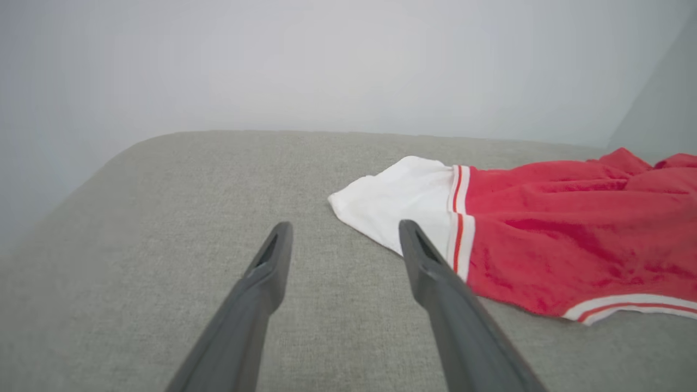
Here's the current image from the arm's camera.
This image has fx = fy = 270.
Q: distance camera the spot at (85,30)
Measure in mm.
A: 422 millimeters
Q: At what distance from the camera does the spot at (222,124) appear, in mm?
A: 533 millimeters
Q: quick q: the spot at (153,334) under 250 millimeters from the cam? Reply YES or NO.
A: YES
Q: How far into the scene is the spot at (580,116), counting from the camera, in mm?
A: 595 millimeters
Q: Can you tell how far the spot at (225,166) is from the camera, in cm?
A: 33.0 centimeters
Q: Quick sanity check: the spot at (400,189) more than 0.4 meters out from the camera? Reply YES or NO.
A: NO
